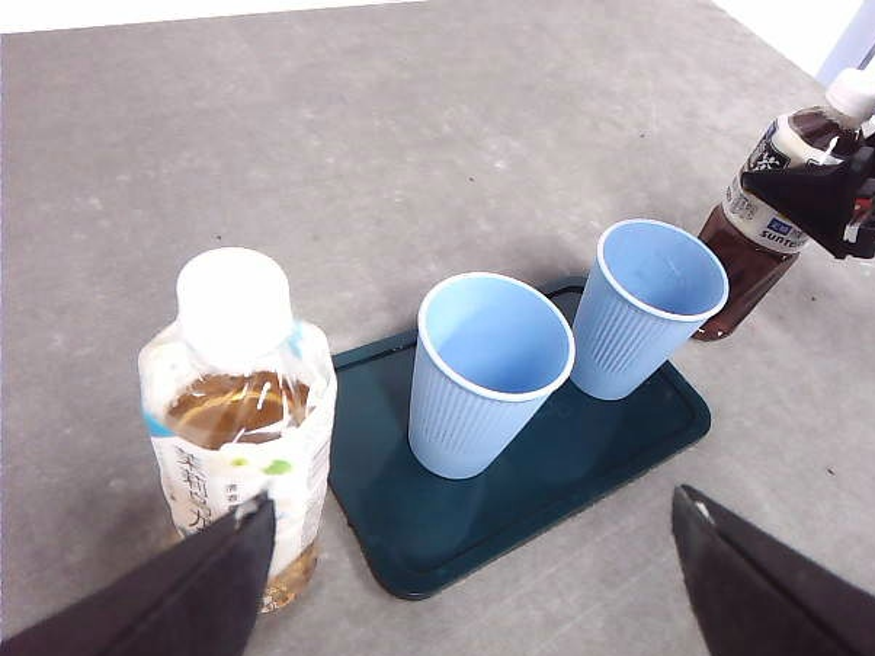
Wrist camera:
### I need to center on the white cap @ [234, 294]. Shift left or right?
left

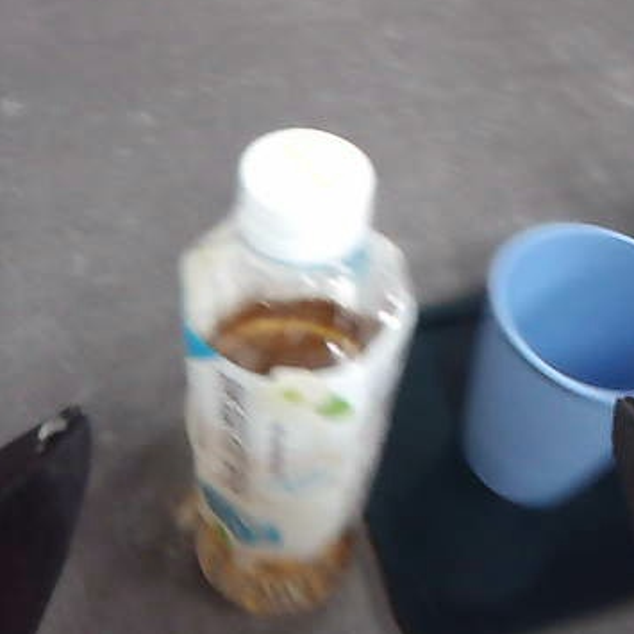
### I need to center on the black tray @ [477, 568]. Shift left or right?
right

